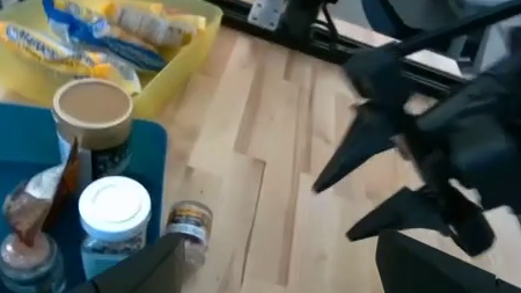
Looking at a see-through print of this image from the printed side, is the white-lidded jar at pixel (115, 198) to the left or right of the brown packet at pixel (32, 204)?
right
For a person facing the camera, which one is on their right, the brown packet at pixel (32, 204) or the white-lidded jar at pixel (115, 198)?
the brown packet
Which way should the camera pan to bring the small jar at pixel (30, 264) to the centre of the view, left or right?
left
Does the small jar at pixel (30, 264) come before or after the image centre in a left-to-right scan?
before
